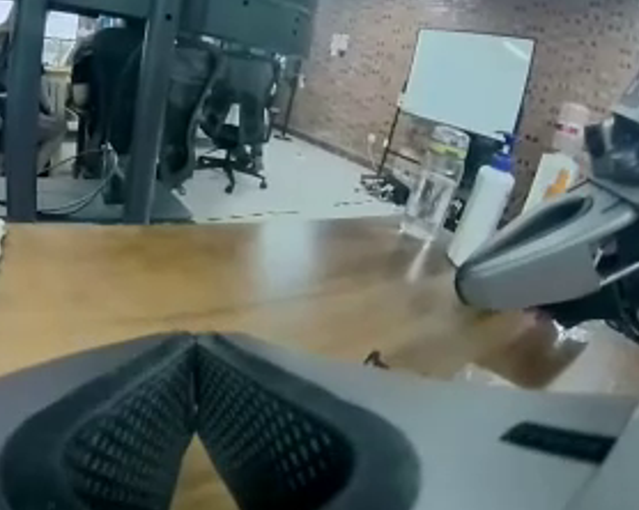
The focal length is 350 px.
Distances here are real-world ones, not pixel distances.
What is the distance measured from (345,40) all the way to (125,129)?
4.618 metres

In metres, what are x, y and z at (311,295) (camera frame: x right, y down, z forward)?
(-0.008, 0.044, 0.398)

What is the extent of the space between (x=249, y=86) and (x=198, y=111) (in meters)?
1.101

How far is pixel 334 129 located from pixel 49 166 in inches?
170.59

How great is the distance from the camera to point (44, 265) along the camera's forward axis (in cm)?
26.8

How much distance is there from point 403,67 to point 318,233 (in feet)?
15.124

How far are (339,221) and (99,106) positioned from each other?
1.194m

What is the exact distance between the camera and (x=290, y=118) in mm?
5716

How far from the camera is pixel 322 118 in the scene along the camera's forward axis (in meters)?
5.356

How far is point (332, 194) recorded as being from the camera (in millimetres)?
3429

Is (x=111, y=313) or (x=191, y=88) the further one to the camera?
(x=191, y=88)

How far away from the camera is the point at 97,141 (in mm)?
1229

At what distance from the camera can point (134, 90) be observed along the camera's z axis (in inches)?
45.33

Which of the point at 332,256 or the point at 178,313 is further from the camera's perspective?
the point at 332,256

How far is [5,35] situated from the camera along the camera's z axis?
0.984 m

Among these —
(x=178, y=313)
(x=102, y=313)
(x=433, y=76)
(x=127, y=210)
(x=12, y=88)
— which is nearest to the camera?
(x=102, y=313)

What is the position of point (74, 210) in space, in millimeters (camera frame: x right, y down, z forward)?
(-455, -64, 547)

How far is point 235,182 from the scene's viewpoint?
9.510 ft

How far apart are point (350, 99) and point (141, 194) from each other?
4968 mm

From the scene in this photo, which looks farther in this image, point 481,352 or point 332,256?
point 332,256

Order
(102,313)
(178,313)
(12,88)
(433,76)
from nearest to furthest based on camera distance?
(102,313), (178,313), (12,88), (433,76)

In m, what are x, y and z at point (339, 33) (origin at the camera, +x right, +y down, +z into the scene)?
(0.499, -3.333, 4.790)

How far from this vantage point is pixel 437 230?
0.663 m
